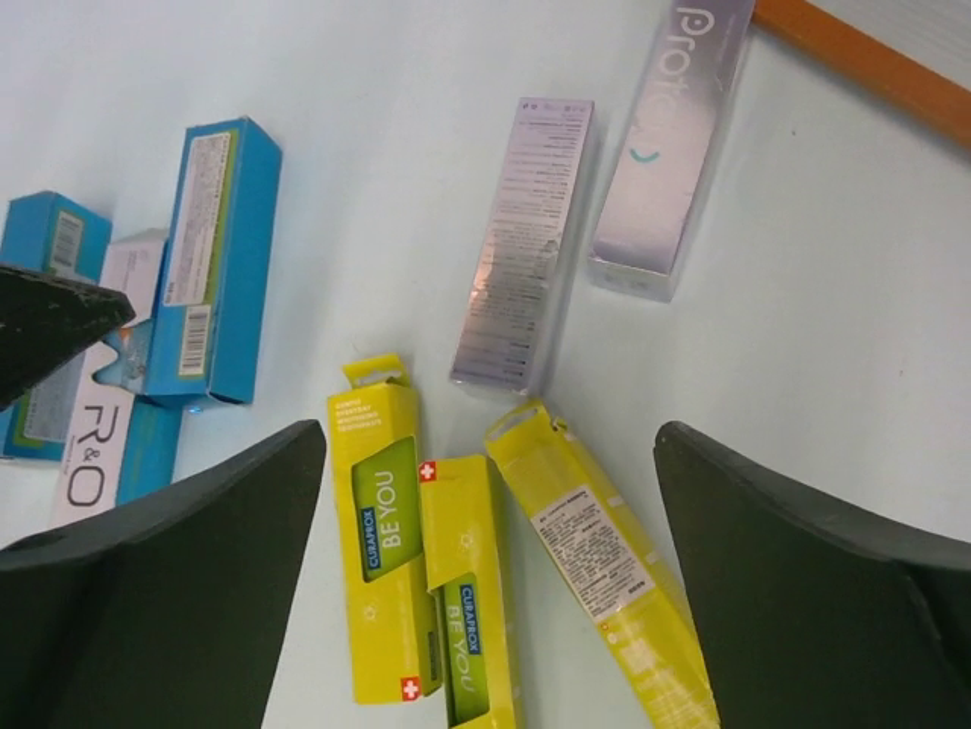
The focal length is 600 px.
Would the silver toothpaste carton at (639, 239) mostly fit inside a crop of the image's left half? No.
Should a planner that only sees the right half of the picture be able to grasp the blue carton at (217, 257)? No.
